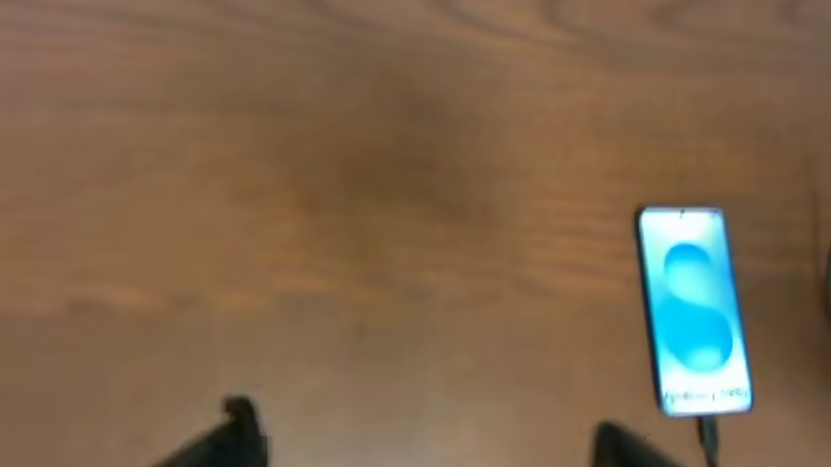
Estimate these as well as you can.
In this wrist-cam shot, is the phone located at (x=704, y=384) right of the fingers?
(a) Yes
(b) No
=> (a)
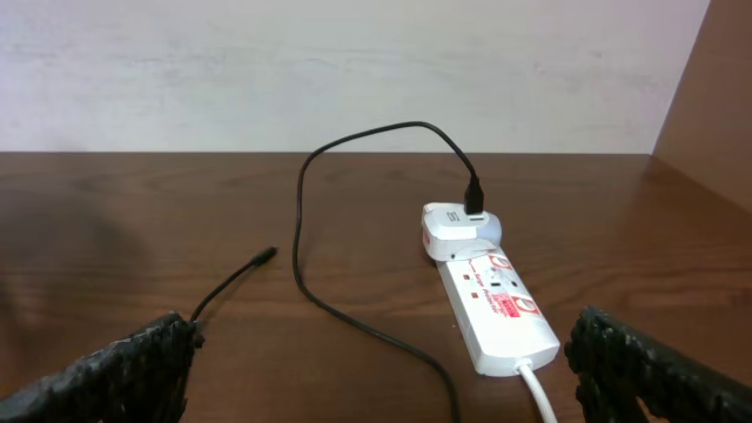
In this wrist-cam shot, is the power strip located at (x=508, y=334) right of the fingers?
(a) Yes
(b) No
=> (a)
